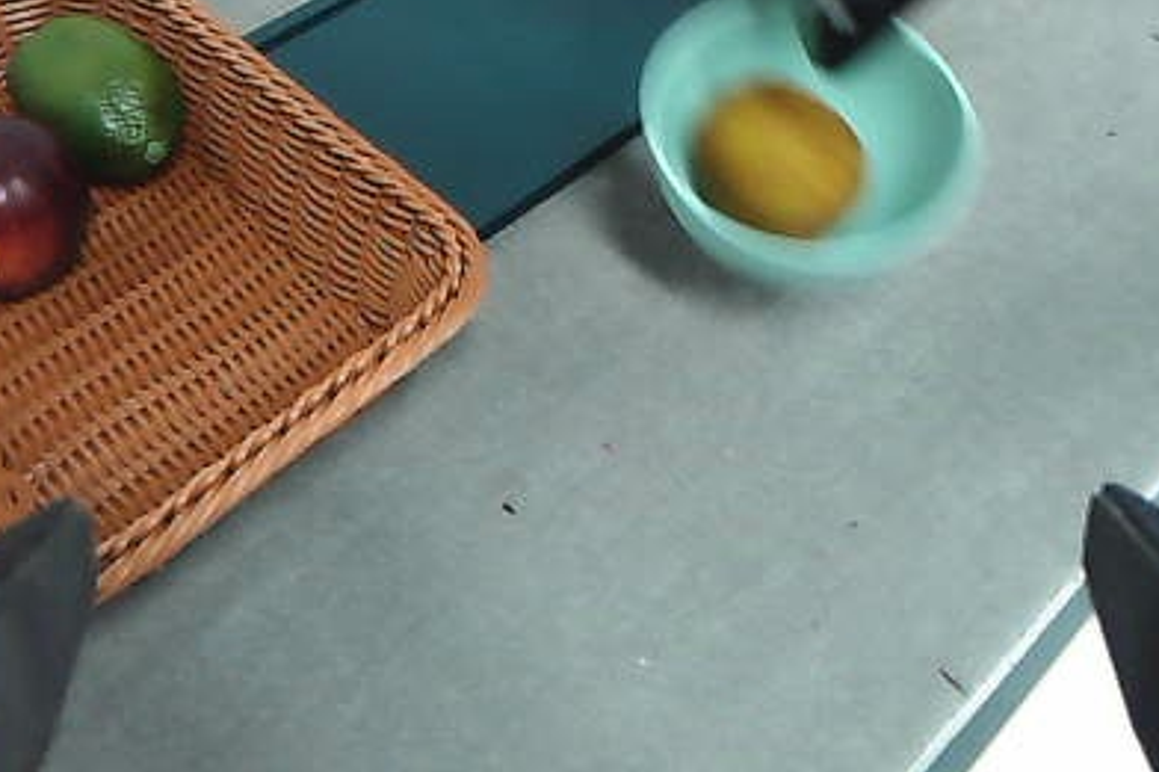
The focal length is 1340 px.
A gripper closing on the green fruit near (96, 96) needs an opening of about 2.0 inches.
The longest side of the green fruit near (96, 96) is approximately 2.9 inches.
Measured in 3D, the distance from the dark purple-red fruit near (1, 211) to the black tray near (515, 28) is 9.8 inches.
